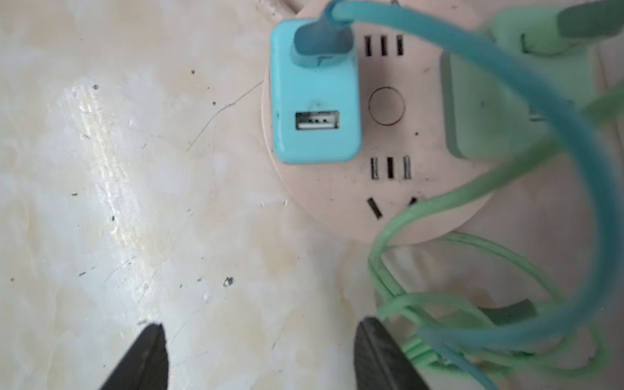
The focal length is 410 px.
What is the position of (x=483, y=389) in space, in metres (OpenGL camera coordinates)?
(0.072, -0.075, -0.203)

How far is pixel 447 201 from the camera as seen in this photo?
0.185m

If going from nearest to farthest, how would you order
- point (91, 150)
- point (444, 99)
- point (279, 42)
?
1. point (279, 42)
2. point (444, 99)
3. point (91, 150)

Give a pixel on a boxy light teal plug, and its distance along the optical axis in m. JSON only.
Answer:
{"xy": [314, 91], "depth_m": 0.115}

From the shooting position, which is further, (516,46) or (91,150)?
(91,150)

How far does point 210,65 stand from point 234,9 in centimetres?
2.8

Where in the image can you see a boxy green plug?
(488, 105)

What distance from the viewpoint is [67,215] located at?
0.603 feet

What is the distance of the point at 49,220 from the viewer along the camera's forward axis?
0.183 m

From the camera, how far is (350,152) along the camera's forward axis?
0.119 m

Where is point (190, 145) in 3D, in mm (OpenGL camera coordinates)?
(-58, 22, -185)

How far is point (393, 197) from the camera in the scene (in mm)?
168

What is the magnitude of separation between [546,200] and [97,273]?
0.206 m

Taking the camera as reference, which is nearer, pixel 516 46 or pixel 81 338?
pixel 516 46

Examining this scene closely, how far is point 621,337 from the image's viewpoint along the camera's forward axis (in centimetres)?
20.6

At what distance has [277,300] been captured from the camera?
0.636 ft

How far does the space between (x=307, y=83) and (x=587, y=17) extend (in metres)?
0.066

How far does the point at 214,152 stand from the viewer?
0.611 feet

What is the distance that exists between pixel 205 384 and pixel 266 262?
57mm
